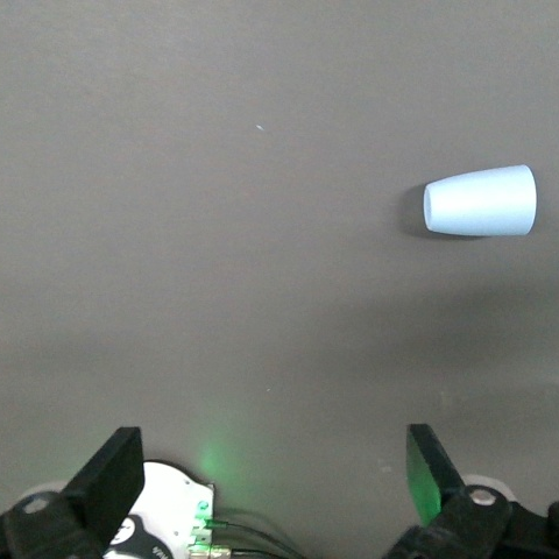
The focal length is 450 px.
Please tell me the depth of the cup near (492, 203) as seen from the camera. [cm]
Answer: From the viewpoint of this photo, the cup near (492, 203) is 47.9cm away.
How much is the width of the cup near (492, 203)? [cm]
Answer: A gripper closing on the cup near (492, 203) needs an opening of about 7.1cm.
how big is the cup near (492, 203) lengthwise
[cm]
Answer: Judging from the image, the cup near (492, 203) is about 11.5cm long.
